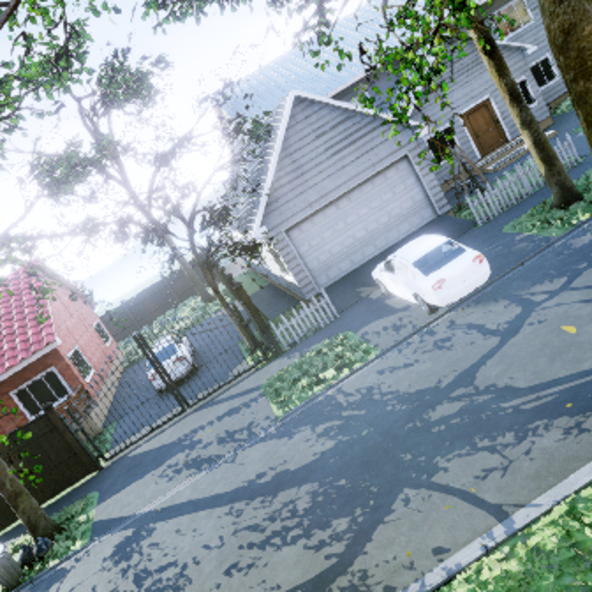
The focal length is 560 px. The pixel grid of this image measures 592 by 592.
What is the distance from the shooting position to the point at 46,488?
16620mm

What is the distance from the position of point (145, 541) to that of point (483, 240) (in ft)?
40.7

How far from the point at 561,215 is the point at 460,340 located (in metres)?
5.67

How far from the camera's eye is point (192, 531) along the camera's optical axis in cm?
1092

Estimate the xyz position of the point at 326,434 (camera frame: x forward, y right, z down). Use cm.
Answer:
(1164, 61, 290)

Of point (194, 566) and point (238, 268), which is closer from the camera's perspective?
point (194, 566)

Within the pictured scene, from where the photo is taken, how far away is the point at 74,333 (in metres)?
25.0

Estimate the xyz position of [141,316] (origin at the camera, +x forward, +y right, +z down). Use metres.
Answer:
(39.07, -10.92, 1.53)

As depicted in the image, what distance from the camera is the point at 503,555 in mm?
6615

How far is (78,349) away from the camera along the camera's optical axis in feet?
78.7

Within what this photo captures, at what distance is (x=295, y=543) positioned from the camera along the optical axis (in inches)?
350

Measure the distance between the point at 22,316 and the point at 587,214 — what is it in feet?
67.2

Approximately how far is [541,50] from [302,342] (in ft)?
69.3

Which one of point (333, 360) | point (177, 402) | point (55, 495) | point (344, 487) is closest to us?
point (344, 487)

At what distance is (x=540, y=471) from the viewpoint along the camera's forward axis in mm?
7614

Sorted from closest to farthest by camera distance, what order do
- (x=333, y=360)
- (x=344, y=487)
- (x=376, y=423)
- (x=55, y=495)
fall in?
(x=344, y=487)
(x=376, y=423)
(x=333, y=360)
(x=55, y=495)

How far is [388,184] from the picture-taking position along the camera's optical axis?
1977 centimetres

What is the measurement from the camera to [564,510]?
6.81 meters

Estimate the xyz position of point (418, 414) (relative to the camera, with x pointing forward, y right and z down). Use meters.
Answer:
(10.44, 2.23, 2.22)

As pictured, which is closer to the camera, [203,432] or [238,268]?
[203,432]

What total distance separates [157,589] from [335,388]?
19.4 feet

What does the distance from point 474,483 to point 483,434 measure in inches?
43.6

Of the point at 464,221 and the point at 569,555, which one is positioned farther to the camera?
the point at 464,221
